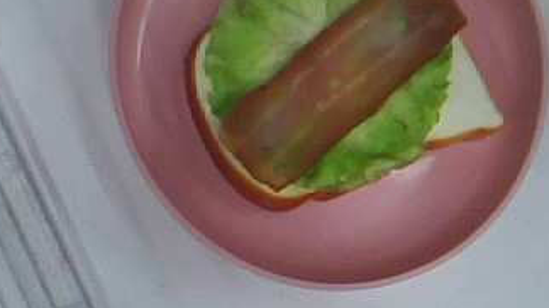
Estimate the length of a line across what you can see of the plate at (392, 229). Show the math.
True span ≈ 20.3 cm
Edges: (116, 98), (544, 98)
Span in the image = 544 - 116 = 428 px
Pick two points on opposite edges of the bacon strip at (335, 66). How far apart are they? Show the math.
True span ≈ 4.4 cm
Edges: (313, 41), (375, 113)
Span in the image = √((375 - 313)² + (113 - 41)²) = 95 px
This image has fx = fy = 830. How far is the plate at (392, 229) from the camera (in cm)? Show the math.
Distance from the camera = focal length · true span / span in the image = 830 · 20.3 / 428 = 39.4 cm
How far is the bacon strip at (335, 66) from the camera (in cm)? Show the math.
Distance from the camera = focal length · true span / span in the image = 830 · 4.4 / 95 = 38.4 cm
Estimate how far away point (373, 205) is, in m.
0.417
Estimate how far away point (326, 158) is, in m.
0.392
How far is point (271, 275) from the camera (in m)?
0.387
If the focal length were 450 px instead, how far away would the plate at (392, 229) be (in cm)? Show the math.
Distance from the camera = focal length · true span / span in the image = 450 · 20.3 / 428 = 21.3 cm
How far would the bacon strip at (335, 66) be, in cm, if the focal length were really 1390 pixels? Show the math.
Distance from the camera = focal length · true span / span in the image = 1390 · 4.4 / 95 = 64.4 cm
